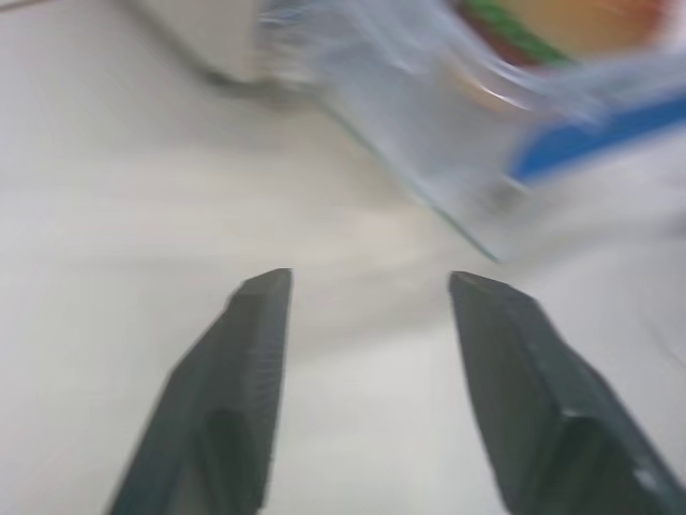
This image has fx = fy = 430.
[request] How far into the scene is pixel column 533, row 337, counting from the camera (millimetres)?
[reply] 68
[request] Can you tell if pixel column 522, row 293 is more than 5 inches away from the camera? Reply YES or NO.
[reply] NO
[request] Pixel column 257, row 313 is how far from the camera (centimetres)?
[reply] 7.5
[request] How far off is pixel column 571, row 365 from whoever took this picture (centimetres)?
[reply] 6.3
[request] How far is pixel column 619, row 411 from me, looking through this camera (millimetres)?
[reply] 61
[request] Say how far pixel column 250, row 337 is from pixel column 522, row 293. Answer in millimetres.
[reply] 52
